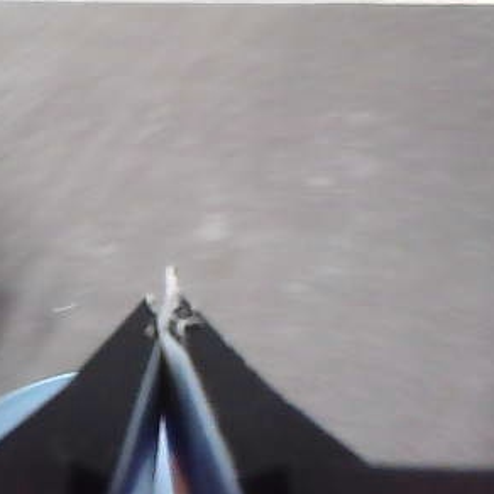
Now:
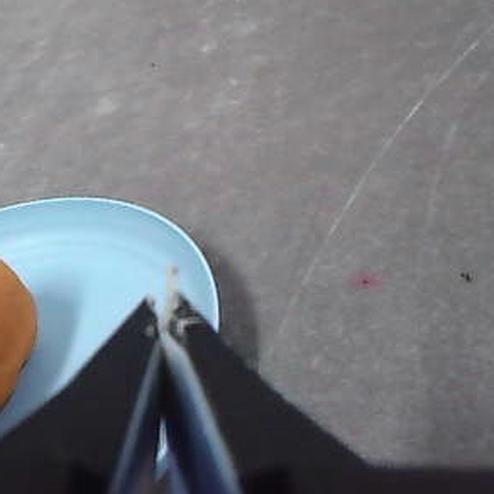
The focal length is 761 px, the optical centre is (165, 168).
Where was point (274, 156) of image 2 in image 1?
[372, 363]
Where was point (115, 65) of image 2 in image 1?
[228, 173]
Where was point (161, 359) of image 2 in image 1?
on the gripper
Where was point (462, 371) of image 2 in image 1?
out of view
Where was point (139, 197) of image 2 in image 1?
hidden
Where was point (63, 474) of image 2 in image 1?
on the gripper
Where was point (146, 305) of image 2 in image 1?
on the gripper
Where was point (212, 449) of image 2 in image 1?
on the gripper
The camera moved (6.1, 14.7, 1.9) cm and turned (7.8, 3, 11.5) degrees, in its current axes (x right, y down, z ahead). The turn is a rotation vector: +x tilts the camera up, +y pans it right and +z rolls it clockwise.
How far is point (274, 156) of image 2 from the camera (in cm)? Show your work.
Same point in image 1: (372, 363)
Lens distortion: small
With the camera's turn undone = (372, 363) rotated by (-7.8, -3, -11.5) degrees = (384, 430)
Disparity in y = 430 - 156 = 274 px
Pixels from centre = 430 - 168 = 262 px
Depth = (focal length * move down - pixels from centre * move ahead) / disparity = (761 * 14.7 - 262 * 1.9) / 274 = (11186.7 - 497.8) / 274 = 10688.9 / 274 = 39.0 cm
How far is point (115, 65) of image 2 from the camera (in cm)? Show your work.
Same point in image 1: (228, 173)
Lens distortion: small
With the camera's turn undone = (228, 173) rotated by (-7.8, -3, -11.5) degrees = (199, 268)
Disparity in y = 268 - 65 = 203 px
Pixels from centre = 268 - 168 = 100 px
Depth = (focal length * move down - pixels from centre * move ahead) / disparity = (761 * 14.7 - 100 * 1.9) / 203 = (11186.7 - 190) / 203 = 10996.7 / 203 = 54.2 cm
